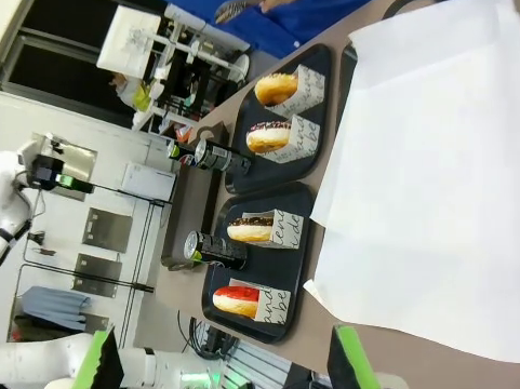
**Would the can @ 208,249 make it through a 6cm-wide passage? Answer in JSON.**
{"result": true}

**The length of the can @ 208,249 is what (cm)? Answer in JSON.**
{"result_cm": 12.0}

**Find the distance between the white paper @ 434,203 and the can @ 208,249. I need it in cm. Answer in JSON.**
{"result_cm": 40.8}

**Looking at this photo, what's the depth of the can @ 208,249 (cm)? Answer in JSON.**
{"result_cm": 69.1}

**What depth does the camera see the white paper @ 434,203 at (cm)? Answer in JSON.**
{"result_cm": 36.9}

